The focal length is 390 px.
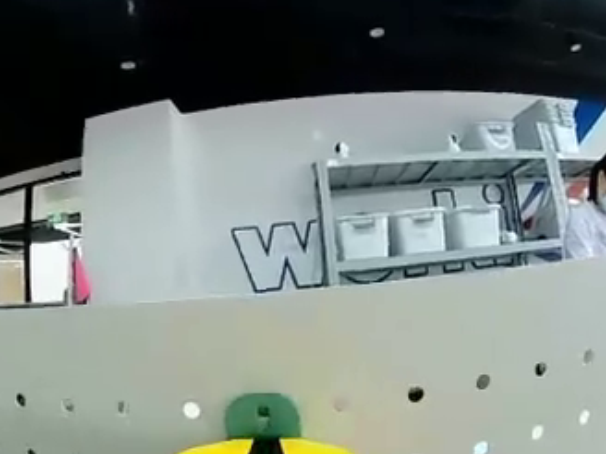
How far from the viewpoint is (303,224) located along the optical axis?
2631mm

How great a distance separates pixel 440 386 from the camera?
0.388 feet

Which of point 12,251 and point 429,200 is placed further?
point 12,251

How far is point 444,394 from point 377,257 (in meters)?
1.956

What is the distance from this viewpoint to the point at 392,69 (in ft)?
8.870

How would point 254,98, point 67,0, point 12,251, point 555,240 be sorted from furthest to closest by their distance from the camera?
1. point 12,251
2. point 254,98
3. point 555,240
4. point 67,0

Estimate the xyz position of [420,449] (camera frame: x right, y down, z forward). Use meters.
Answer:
(0.042, 0.075, 0.115)

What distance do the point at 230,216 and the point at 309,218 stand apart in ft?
1.769

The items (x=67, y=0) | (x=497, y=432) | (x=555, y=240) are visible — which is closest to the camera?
(x=497, y=432)

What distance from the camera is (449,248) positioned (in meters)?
2.153

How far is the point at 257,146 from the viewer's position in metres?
2.744

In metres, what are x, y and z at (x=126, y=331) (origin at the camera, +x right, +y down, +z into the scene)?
(-0.060, 0.035, 0.121)

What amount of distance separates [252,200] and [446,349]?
2.583 metres

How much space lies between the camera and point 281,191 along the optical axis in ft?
8.782

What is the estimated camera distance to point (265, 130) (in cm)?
277.2

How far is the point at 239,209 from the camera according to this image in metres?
2.649

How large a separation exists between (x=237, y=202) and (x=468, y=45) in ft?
6.704

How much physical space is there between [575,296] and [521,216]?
2.853 metres

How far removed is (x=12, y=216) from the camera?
10.284 feet

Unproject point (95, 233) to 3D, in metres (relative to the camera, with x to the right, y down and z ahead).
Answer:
(-1.434, 0.027, 2.446)

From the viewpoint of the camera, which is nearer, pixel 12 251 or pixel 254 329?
pixel 254 329

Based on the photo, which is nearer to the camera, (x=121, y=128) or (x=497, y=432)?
(x=497, y=432)

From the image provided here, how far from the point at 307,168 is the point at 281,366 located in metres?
2.627
